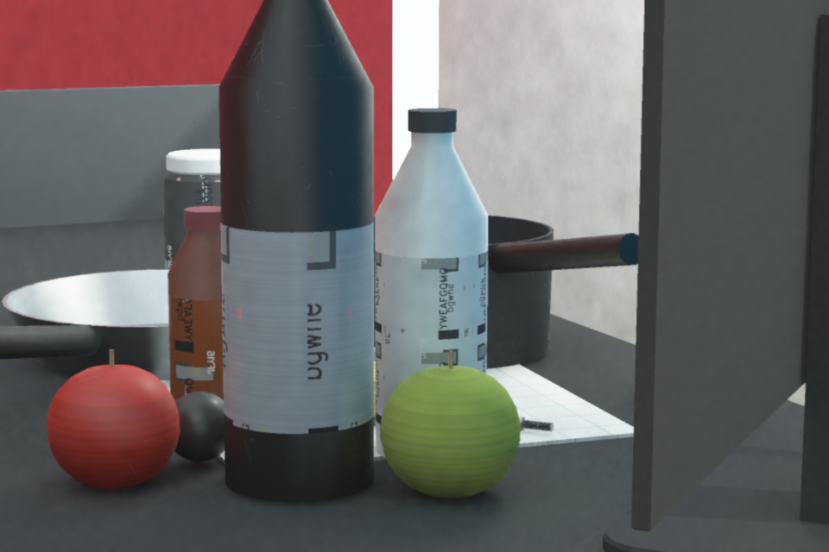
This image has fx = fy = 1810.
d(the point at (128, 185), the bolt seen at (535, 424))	1051mm
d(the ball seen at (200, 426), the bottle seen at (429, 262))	169mm
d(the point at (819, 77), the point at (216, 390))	465mm
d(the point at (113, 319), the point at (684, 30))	870mm
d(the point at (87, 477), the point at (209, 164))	534mm
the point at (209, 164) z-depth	1529mm
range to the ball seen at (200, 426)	1086mm
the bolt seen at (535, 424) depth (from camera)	1175mm
